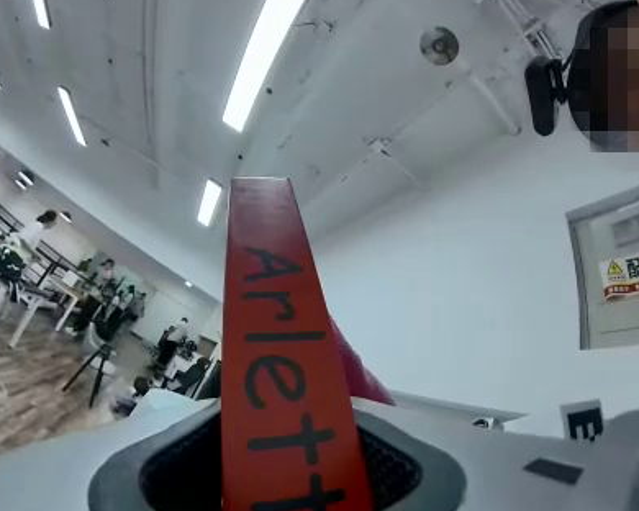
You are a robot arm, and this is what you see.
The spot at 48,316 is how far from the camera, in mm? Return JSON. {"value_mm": 2745}
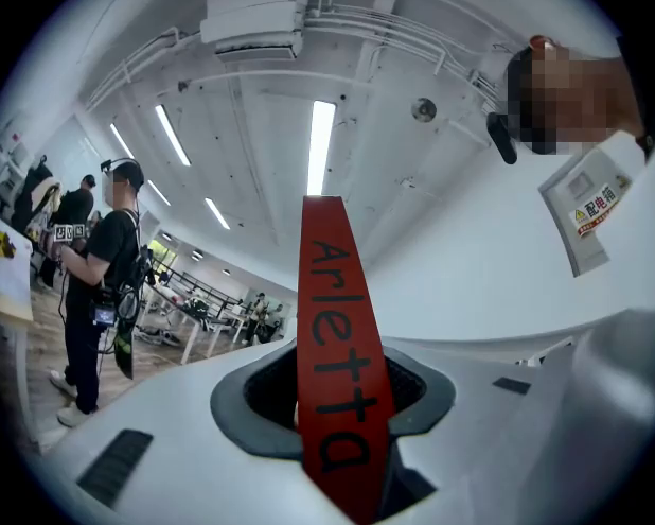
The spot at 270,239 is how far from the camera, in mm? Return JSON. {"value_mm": 4914}
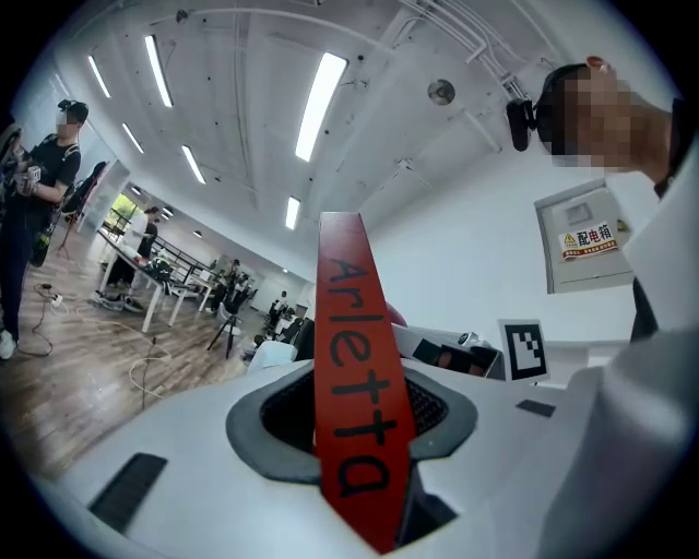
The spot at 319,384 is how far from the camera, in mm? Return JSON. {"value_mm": 76}
